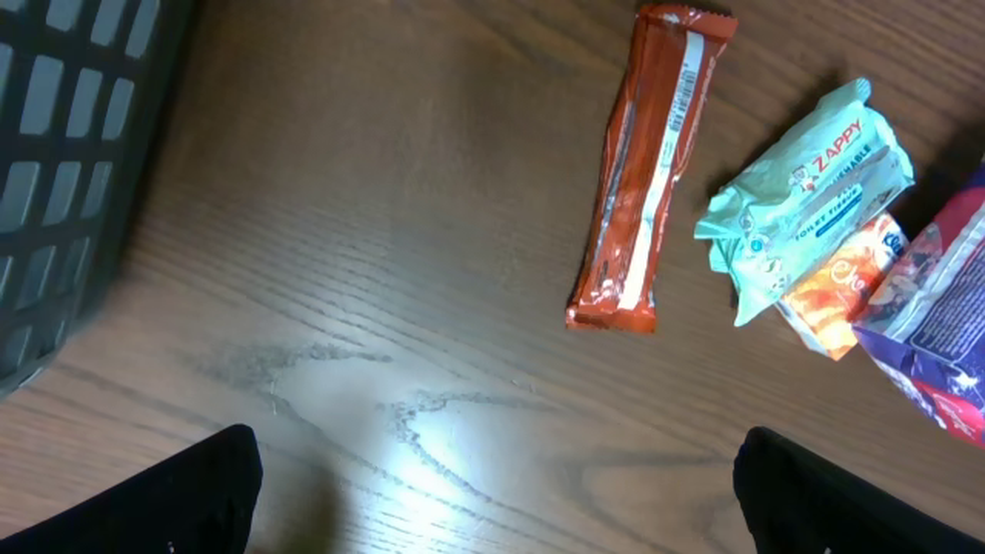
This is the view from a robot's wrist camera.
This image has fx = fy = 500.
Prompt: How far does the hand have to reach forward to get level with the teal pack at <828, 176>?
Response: About 18.0 centimeters along the axis.

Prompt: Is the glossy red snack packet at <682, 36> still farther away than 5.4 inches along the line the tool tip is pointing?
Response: Yes.

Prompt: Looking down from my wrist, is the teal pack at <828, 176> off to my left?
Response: No.

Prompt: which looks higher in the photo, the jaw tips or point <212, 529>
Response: In the photo, the jaw tips appear higher than point <212, 529>.

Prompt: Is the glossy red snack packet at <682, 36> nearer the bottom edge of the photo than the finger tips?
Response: No.

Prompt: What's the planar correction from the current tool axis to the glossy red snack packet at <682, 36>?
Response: To center the glossy red snack packet at <682, 36> on the tool axis, the gripper moves 9.5 centimeters right and 7.2 centimeters up.

